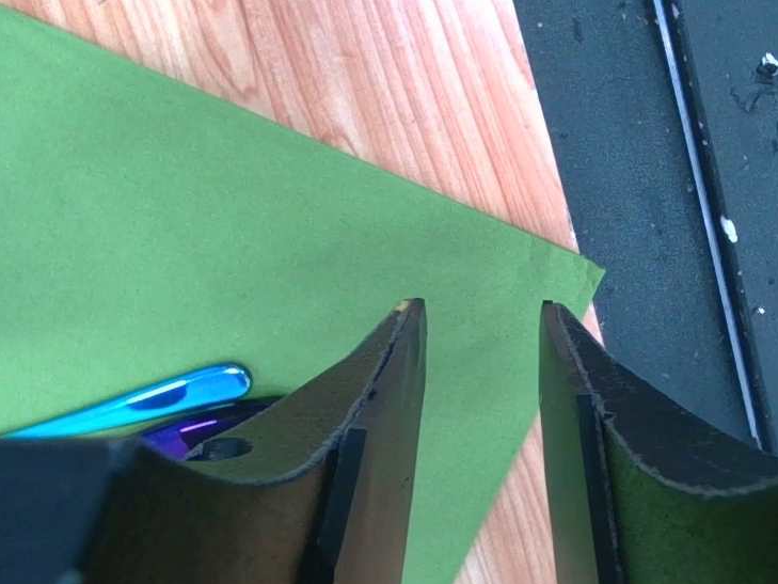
From the camera's view, the hand is located, with respect to the blue utensil at pixel (212, 385), on the right.
In the image, the sideways direction away from the green paper napkin at pixel (108, 236) for the gripper is right.
The way the green paper napkin at pixel (108, 236) must go, vertically in the frame, to land at the blue utensil at pixel (212, 385) is down.
